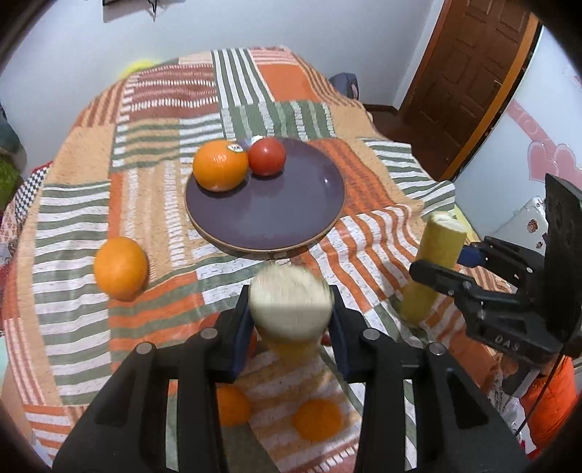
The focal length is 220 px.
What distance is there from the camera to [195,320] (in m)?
0.177

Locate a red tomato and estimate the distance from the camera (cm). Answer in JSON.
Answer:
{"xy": [267, 156], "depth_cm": 25.8}

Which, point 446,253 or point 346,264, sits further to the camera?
point 346,264

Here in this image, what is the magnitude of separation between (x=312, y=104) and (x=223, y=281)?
383 mm

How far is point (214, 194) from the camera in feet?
0.847

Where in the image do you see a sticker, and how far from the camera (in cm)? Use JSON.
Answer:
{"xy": [235, 148], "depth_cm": 23.4}

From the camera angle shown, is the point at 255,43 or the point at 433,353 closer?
the point at 433,353

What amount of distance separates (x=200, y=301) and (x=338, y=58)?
1.689 m

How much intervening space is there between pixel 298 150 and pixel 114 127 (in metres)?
0.325

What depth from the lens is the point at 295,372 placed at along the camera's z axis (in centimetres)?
16.1

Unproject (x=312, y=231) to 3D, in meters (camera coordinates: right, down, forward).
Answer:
(0.022, -0.004, 0.233)

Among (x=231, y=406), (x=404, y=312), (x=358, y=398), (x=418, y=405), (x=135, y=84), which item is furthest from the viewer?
(x=135, y=84)

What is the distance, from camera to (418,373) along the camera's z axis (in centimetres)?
6.2

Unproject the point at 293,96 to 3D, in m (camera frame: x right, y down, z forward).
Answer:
(0.004, -0.287, 0.401)

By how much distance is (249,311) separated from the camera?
0.330ft

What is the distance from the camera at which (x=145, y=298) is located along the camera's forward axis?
0.185m

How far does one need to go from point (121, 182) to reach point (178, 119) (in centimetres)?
15.5

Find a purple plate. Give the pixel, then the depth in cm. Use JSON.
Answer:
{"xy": [276, 215], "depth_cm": 25.2}

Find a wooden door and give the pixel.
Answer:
[469, 72]

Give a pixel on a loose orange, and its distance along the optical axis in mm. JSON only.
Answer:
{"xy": [120, 267], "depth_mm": 165}

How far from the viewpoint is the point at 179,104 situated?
1.073ft

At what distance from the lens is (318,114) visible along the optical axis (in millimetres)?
406
